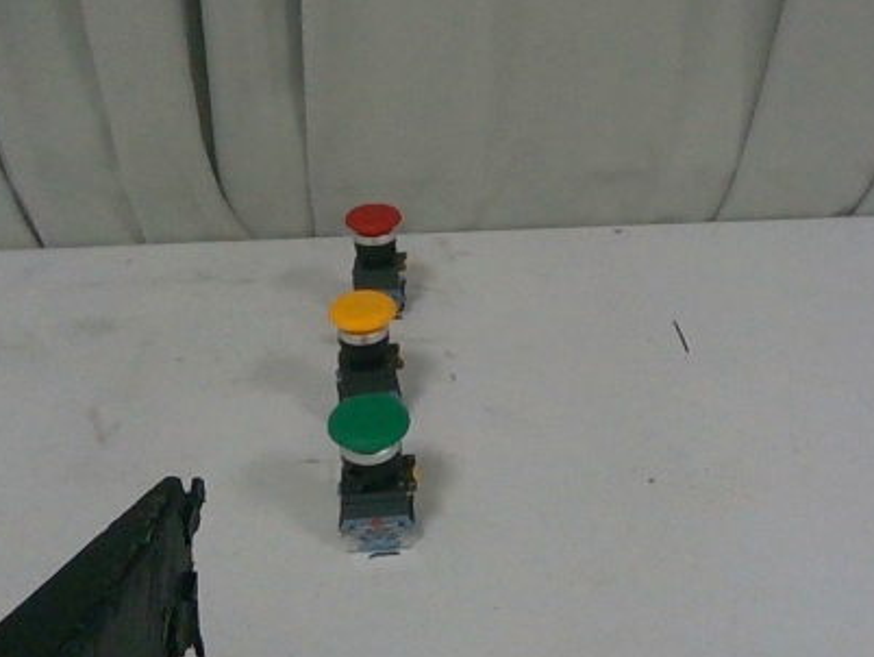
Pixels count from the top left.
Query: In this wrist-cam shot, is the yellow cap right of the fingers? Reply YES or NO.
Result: NO
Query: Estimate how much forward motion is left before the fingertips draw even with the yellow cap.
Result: 33.5 cm
